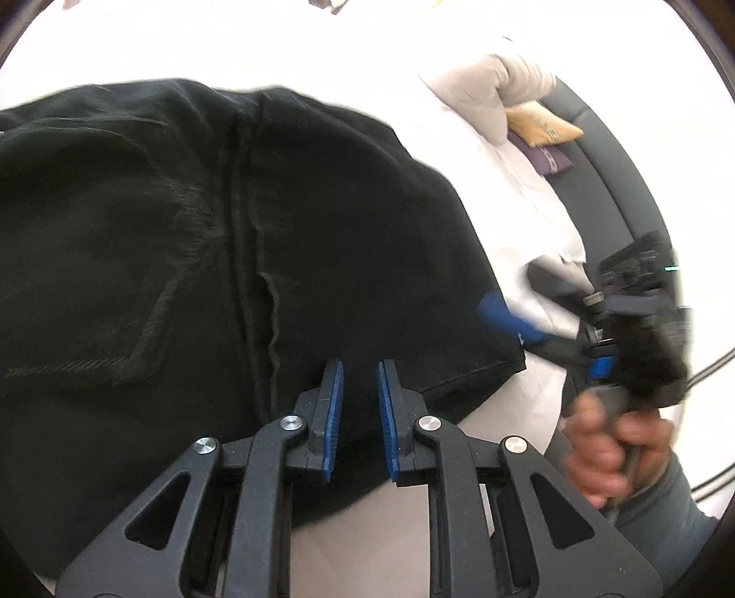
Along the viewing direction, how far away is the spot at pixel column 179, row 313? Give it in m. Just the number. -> 0.110
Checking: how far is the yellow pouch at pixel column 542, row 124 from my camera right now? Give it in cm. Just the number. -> 110.2
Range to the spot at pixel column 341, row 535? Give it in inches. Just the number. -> 5.4
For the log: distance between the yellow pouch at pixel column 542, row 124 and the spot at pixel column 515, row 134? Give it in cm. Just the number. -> 22.1
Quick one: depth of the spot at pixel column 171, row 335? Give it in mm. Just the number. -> 105
